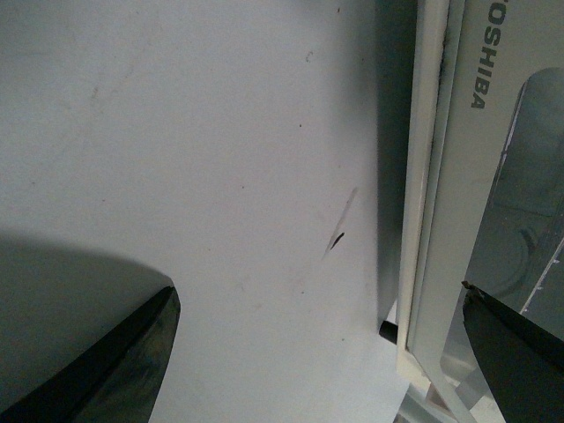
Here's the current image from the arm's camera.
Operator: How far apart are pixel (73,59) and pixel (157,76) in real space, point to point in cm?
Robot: 1.8 cm
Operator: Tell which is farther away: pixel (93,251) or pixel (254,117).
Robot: pixel (254,117)
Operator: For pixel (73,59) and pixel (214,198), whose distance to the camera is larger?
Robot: pixel (214,198)
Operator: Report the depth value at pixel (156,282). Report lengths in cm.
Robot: 9.6 cm
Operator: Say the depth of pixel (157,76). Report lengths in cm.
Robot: 7.8 cm
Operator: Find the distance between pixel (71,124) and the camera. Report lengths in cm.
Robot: 6.7 cm
